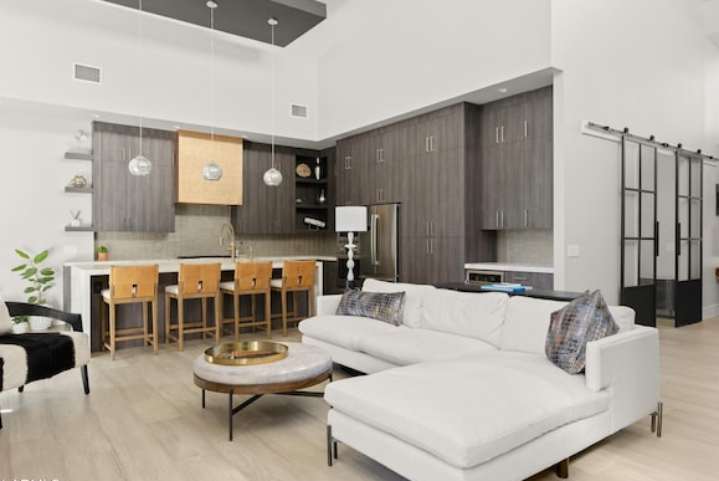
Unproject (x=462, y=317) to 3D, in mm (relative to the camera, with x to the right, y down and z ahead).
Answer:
(807, 603, 3844)

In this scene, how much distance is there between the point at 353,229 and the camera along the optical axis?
6.30 meters

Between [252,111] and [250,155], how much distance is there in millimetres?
825

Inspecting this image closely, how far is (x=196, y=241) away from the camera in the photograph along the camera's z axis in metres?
8.18

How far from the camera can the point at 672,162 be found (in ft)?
22.0

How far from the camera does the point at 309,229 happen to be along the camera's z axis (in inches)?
357

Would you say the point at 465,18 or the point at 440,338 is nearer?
the point at 440,338

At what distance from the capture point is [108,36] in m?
6.66

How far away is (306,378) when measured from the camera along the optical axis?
10.1 feet

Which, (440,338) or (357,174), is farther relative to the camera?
(357,174)

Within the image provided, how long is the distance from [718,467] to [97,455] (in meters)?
3.32

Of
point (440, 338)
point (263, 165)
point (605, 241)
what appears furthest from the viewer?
point (263, 165)

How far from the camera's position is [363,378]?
2.56m

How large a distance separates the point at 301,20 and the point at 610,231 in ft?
14.9

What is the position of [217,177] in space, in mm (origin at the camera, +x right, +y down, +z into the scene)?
(-1775, -795, 6241)

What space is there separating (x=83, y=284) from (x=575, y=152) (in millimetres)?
5404

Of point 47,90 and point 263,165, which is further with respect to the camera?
point 263,165

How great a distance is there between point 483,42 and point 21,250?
6487 mm

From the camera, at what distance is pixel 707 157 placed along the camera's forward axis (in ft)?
23.9

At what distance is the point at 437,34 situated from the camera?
20.1ft

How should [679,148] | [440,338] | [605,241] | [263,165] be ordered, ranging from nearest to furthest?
[440,338] < [605,241] < [679,148] < [263,165]

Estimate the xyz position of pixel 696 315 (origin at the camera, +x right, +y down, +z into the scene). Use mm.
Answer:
(4799, 1062, 6941)

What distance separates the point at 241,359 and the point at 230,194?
5.32 m
